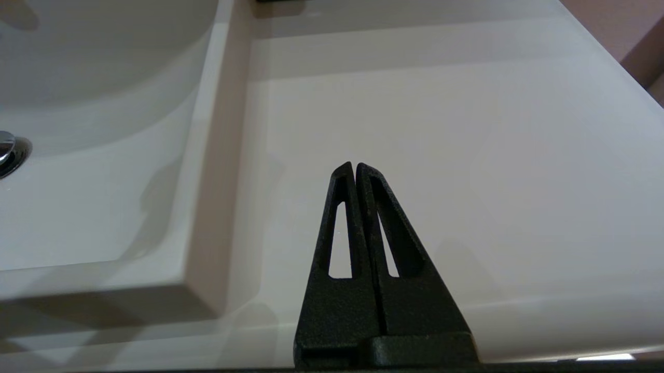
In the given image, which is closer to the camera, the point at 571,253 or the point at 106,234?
the point at 571,253

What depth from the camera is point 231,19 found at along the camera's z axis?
0.313 m

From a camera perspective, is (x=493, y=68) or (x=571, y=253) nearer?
(x=571, y=253)

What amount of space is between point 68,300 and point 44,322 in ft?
0.130

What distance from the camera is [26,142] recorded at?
37.7 centimetres

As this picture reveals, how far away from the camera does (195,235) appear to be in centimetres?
19.3

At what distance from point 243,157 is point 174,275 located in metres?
0.142

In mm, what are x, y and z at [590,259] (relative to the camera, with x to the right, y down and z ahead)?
(175, 49, 225)

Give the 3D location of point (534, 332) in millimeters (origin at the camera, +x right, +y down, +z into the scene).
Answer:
(122, 88, 201)

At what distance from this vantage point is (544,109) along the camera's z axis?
12.06 inches

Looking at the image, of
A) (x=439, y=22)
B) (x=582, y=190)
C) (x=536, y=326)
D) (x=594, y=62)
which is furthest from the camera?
(x=439, y=22)

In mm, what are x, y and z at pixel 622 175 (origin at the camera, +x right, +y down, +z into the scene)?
(229, -10, 262)

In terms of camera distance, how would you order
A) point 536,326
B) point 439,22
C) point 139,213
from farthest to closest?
point 439,22 > point 139,213 > point 536,326

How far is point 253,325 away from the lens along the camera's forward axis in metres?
0.210

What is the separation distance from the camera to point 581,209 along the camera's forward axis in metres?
0.247

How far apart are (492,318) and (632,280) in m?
0.099

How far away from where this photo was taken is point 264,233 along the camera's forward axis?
250 millimetres

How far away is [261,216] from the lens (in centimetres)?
25.8

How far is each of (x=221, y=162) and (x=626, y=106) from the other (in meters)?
0.361

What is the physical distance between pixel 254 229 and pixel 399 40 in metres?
0.268

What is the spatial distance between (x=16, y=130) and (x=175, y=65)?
7.90 inches

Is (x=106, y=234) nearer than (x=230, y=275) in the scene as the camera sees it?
No

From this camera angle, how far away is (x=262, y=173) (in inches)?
11.12
